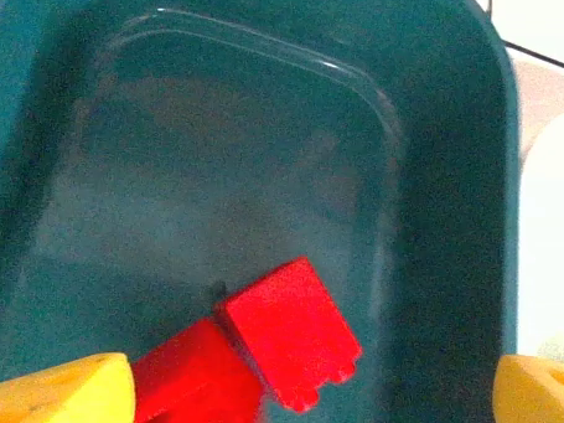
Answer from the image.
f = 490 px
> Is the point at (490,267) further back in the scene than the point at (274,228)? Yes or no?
no
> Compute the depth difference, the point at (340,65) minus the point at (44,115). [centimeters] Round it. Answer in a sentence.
Depth difference is 5 cm.
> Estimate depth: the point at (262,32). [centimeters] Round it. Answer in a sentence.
It's about 21 cm away.
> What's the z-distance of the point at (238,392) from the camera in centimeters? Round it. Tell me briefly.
Close to 14 cm.
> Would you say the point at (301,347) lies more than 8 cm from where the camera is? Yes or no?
yes
